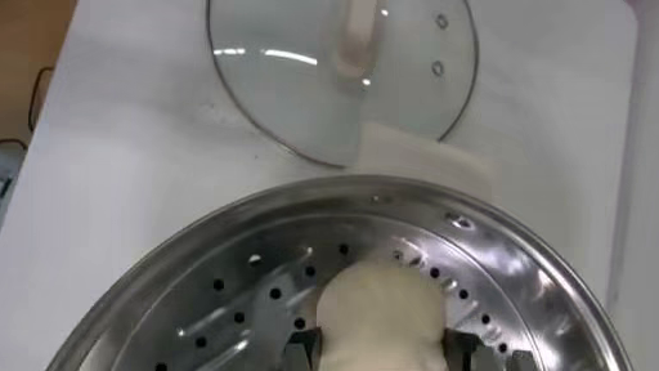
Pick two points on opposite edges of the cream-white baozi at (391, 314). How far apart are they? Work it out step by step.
Physical size: about 6.9 cm
Opposite edges: (317, 314), (444, 314)
Size in the image = 444 - 317 = 127 px
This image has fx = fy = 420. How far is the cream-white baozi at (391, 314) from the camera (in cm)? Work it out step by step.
Depth = focal length * physical size / size in the image = 420 * 6.9 / 127 = 22.8 cm
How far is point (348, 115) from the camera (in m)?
0.419
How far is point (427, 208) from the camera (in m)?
0.218
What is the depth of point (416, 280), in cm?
23.5
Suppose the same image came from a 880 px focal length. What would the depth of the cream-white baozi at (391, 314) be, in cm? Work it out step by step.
Depth = focal length * physical size / size in the image = 880 * 6.9 / 127 = 47.8 cm
